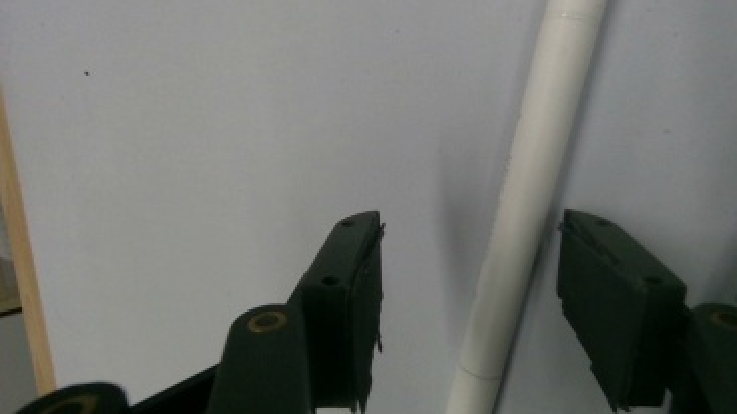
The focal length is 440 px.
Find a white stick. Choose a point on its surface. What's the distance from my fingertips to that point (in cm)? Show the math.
Where the fingertips would meet: pixel (463, 250), depth: about 11.4 cm
White stick: pixel (531, 201), depth: about 10.8 cm
Forward = object depth - fingertip depth = 10.8 - 11.4 = -0.6 cm
Right of the fingertips: about 1.6 cm
Down from the fingertips: about -1.2 cm
Total distance = sqrt(forward^2 + right^2 + down^2) = sqrt((-0.6)^2 + 1.6^2 + (-1.2)^2) = 2.1 cm
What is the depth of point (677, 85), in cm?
9.8
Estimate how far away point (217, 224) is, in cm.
17.8
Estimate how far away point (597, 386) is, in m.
0.12
